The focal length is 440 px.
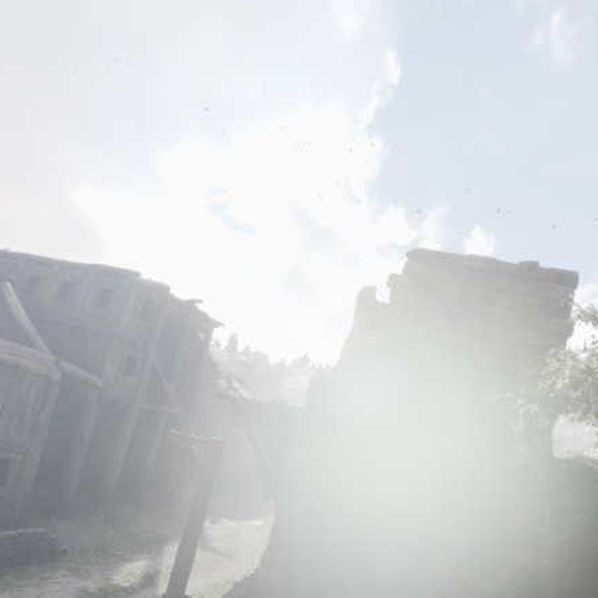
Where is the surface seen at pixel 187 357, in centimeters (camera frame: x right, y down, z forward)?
(-693, 388, 2844)

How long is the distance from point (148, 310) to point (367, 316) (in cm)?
1164

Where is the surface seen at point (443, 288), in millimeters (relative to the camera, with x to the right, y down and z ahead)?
(3754, -220, 11050)

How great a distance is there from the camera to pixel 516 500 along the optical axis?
9053mm

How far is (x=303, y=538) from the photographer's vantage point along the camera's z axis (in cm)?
996

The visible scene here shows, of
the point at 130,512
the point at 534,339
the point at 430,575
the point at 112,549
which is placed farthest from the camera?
the point at 130,512

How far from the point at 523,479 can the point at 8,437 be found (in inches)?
638

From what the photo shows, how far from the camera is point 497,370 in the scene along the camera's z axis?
10.1 meters

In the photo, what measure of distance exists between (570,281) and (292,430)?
985cm

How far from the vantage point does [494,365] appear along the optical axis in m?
10.1

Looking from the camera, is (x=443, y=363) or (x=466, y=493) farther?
(x=443, y=363)

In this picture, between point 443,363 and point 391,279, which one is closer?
point 443,363

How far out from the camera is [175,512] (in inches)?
902

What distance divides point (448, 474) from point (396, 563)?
7.76 ft

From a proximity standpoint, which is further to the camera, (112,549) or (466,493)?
(112,549)

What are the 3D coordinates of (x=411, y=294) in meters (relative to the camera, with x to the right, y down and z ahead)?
(2.95, -0.08, 11.14)

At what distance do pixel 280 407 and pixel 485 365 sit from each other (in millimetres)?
5386

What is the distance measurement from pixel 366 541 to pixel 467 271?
10.1m

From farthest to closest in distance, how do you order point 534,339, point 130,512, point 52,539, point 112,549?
point 130,512
point 112,549
point 52,539
point 534,339

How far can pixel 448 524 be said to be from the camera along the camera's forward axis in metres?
9.25

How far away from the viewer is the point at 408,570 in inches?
361

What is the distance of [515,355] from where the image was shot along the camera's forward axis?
33.0 ft

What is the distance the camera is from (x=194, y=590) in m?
12.7
